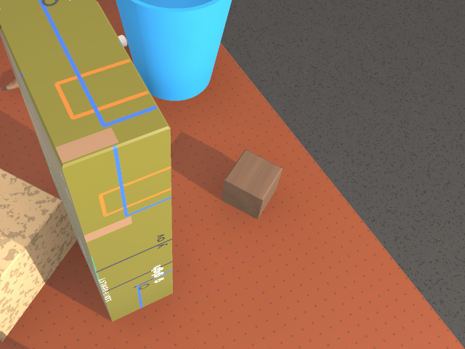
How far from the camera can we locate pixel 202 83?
44.3cm

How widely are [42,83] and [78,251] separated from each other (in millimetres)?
184

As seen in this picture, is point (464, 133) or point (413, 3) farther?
point (413, 3)

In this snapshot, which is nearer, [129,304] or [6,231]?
[6,231]

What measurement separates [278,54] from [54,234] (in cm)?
113.6

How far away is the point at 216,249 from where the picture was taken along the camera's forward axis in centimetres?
38.4

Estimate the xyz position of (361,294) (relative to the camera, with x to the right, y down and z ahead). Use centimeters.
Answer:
(8.7, 8.1, 37.6)

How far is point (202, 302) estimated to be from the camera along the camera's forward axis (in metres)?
0.364

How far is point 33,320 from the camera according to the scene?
0.348m

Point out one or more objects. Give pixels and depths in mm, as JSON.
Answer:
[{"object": "box", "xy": [97, 143], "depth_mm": 202}]

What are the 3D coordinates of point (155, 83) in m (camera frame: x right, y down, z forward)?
(-0.059, -0.070, 0.429)

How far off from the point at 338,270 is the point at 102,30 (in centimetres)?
23.4

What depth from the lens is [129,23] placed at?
0.380m

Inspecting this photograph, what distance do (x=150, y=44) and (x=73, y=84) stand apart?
0.589 feet

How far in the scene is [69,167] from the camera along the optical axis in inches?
7.80

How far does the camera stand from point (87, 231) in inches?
9.53

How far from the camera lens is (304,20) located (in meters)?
1.474

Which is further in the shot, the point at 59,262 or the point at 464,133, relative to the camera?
the point at 464,133
